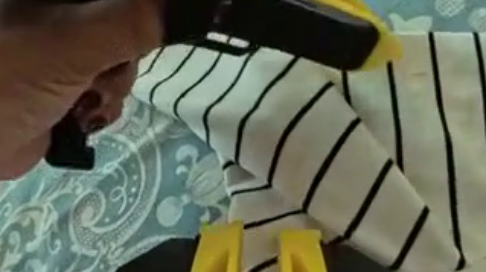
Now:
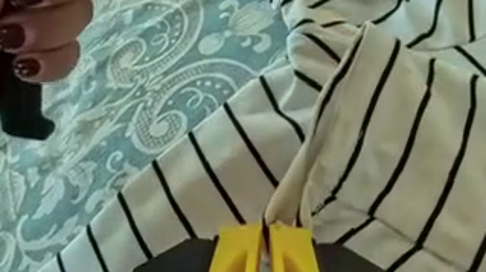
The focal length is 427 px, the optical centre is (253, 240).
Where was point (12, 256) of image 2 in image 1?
out of view
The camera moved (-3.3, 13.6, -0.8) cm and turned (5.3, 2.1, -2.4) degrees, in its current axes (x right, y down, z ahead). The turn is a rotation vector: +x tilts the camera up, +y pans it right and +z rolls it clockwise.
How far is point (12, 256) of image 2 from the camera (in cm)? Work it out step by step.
Match in image 1: out of view, so can't triangulate
Estimated depth ~ 25.2 cm
